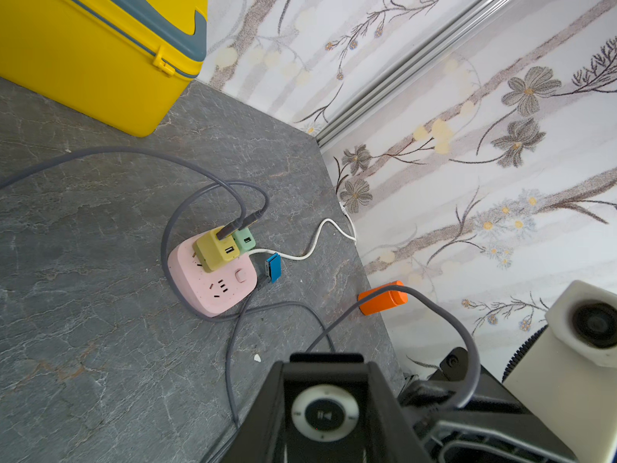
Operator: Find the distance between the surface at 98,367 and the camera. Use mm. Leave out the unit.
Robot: 247
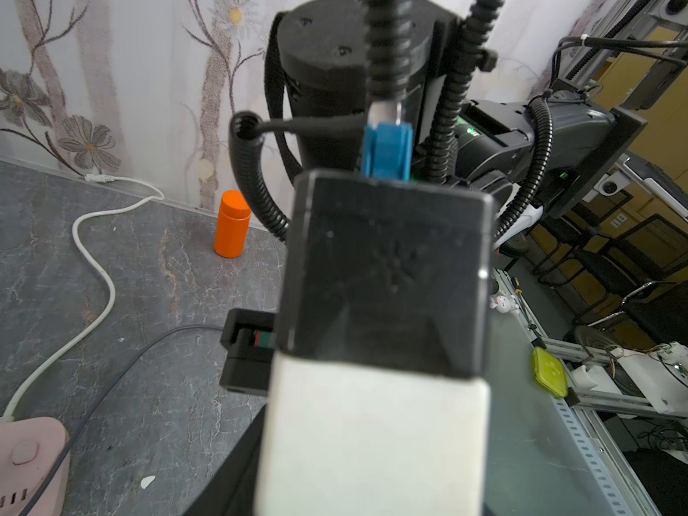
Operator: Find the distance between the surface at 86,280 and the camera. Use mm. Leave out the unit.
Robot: 404
